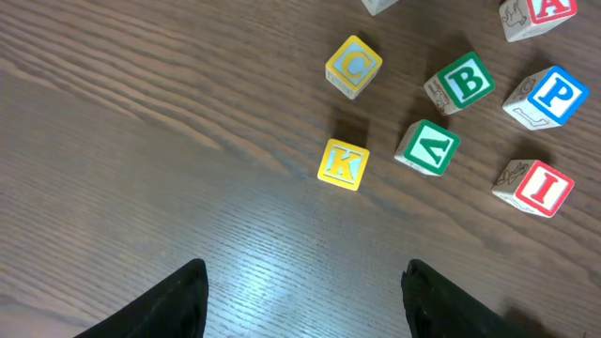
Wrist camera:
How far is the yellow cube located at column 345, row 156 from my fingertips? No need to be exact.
The gap is 5 in.
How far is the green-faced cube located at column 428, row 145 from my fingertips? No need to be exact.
The gap is 6 in.
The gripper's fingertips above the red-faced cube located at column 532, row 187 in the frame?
No.
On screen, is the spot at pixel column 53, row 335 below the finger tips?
Yes.
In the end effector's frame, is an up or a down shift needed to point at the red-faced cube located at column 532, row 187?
Go down.
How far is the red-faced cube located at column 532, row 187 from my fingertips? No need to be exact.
The gap is 8 in.
